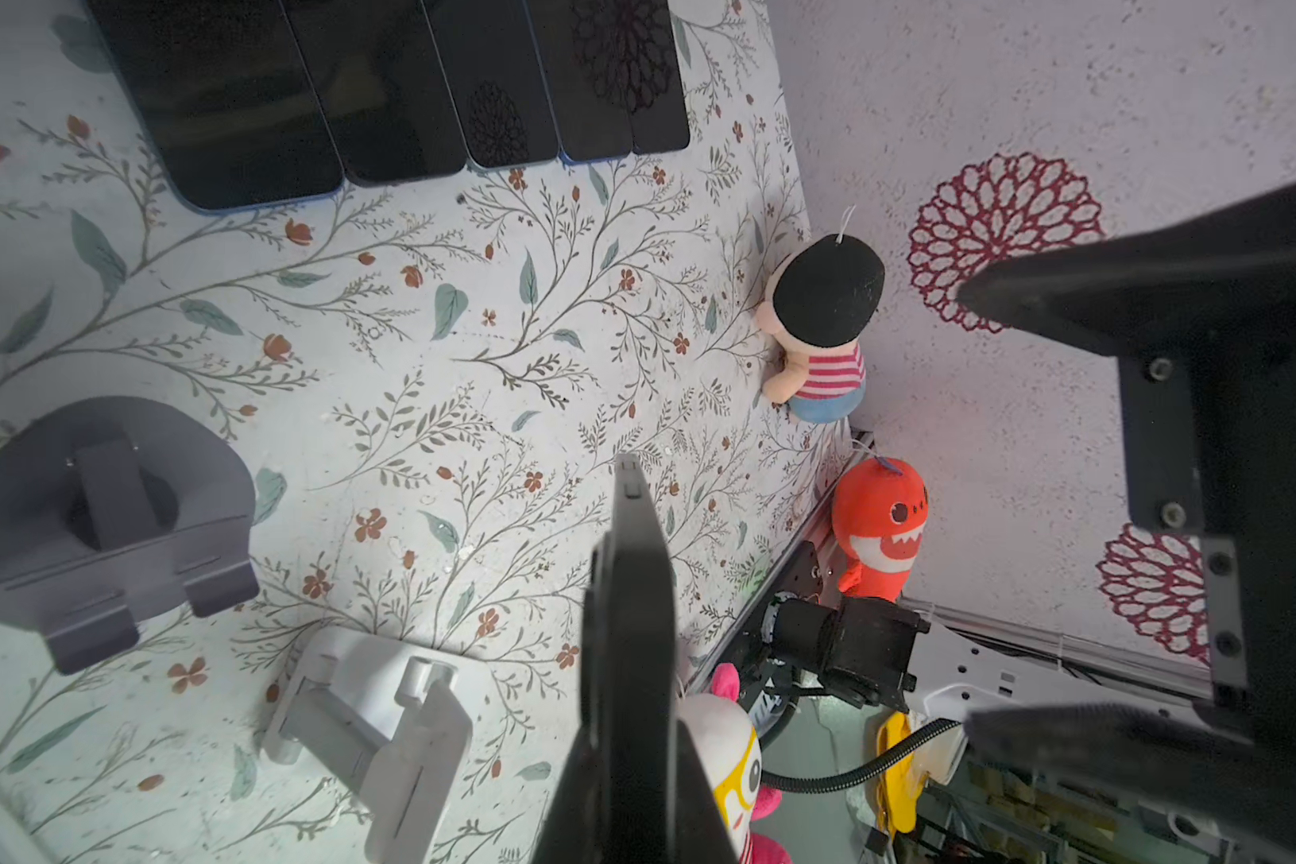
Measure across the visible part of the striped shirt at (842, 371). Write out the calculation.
Actual size ≈ 5.9 cm
Endpoints: (806, 380), (864, 367)
Apparent size = √((864 - 806)² + (380 - 367)²) = 59 px
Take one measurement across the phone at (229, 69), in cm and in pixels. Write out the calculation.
Actual size ≈ 7.2 cm
Endpoints: (139, 112), (293, 40)
Apparent size = √((293 - 139)² + (112 - 40)²) = 170 px
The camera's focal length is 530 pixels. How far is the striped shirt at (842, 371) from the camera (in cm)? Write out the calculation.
Distance from the camera = focal length × actual size / apparent size = 530 × 5.9 / 59 = 53.0 cm
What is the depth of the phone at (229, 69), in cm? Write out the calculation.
Distance from the camera = focal length × actual size / apparent size = 530 × 7.2 / 170 = 22.4 cm
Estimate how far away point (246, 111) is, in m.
0.24
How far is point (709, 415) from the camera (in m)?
0.49
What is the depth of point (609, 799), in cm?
6.1
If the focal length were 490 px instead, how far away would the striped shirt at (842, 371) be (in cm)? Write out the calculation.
Distance from the camera = focal length × actual size / apparent size = 490 × 5.9 / 59 = 49.0 cm
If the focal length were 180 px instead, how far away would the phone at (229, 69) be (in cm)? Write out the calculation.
Distance from the camera = focal length × actual size / apparent size = 180 × 7.2 / 170 = 7.6 cm
